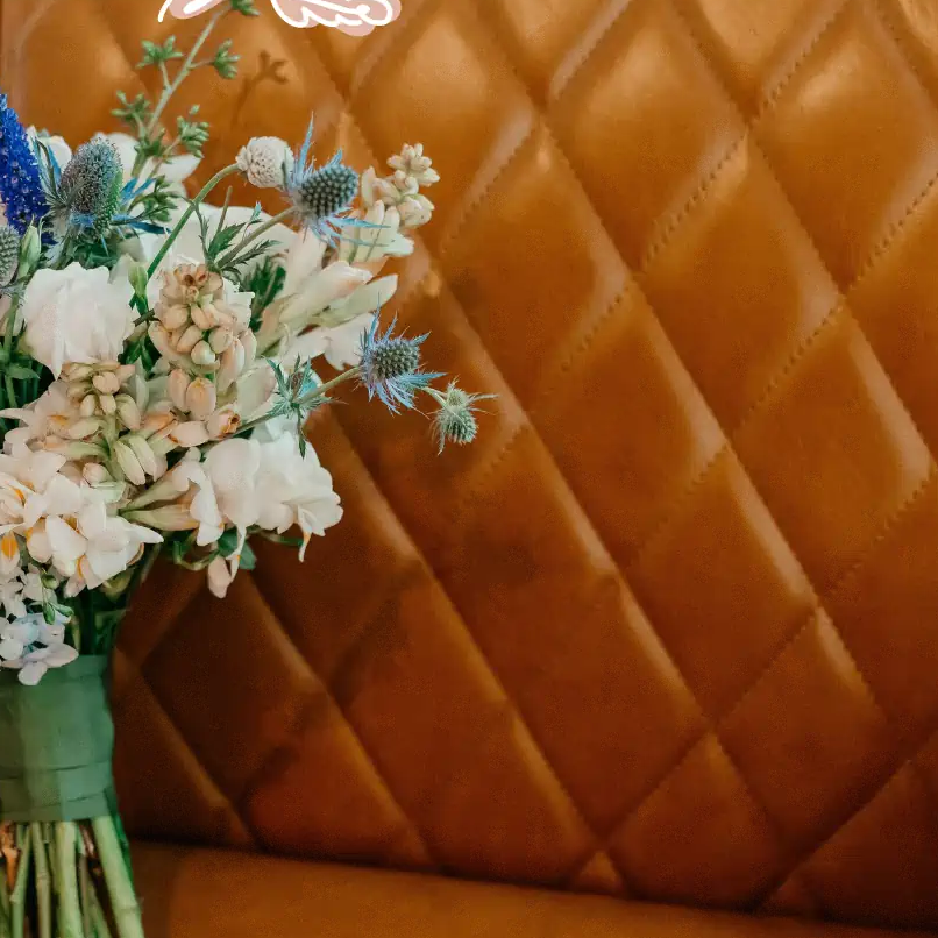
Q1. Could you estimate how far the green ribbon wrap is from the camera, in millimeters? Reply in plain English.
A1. Measured from the camera, the green ribbon wrap is 789 mm away.

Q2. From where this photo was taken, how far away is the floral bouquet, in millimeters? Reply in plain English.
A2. The scene depth at the floral bouquet is 741 mm.

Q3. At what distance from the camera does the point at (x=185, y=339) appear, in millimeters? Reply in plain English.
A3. The range from the camera to the point at (x=185, y=339) is 666 mm.

